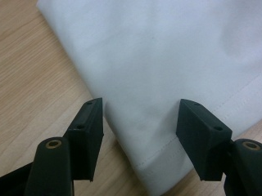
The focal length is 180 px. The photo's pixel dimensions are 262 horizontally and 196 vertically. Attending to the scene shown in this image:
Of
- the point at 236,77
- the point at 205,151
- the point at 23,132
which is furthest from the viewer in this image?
the point at 23,132

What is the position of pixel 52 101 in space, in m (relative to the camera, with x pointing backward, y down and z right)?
(-0.133, 0.003, -0.060)

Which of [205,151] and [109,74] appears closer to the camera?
[205,151]

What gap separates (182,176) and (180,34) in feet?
0.260

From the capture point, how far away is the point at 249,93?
0.315ft

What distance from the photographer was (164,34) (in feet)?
0.353

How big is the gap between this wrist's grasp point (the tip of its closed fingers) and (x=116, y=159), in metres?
0.037

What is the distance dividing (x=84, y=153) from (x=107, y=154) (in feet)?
0.164

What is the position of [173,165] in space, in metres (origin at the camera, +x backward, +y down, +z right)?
(-0.089, 0.034, 0.021)

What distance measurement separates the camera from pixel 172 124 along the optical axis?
9.5 cm

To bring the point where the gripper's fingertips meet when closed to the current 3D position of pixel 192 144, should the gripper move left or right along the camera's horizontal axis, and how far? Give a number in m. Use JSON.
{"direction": "right", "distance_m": 0.021}

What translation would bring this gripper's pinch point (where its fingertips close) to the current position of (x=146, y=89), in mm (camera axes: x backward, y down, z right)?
(14, -11, 3)

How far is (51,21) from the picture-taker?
14.0 centimetres

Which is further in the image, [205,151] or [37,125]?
[37,125]

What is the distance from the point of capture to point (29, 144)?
4.86 inches

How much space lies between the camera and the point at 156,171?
0.289 ft

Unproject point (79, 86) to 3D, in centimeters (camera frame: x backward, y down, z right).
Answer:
(-13.5, -0.9, -4.0)

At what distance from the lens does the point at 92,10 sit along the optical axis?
0.124 meters

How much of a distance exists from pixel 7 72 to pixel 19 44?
0.028 metres

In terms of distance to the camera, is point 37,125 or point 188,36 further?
point 37,125

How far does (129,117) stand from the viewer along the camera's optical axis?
9.6 centimetres

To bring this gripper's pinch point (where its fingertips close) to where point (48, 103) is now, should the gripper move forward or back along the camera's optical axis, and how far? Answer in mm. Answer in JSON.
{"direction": "forward", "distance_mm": 20}

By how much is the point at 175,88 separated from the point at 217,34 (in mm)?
41

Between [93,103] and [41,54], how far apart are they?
0.092 meters

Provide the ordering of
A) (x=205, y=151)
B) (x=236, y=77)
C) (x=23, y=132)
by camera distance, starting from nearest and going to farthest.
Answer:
(x=205, y=151) → (x=236, y=77) → (x=23, y=132)

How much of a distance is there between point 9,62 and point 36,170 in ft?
0.449

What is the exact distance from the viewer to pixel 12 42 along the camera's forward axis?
0.156 meters
